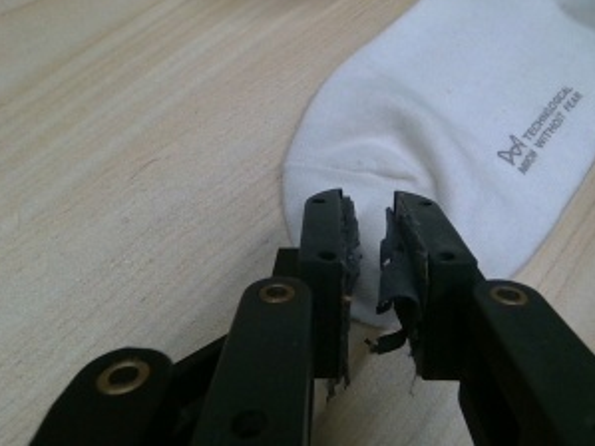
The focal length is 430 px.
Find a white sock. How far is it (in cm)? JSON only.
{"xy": [462, 116], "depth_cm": 13.6}
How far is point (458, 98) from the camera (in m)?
0.139
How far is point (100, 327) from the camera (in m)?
0.099
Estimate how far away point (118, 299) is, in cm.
10.2
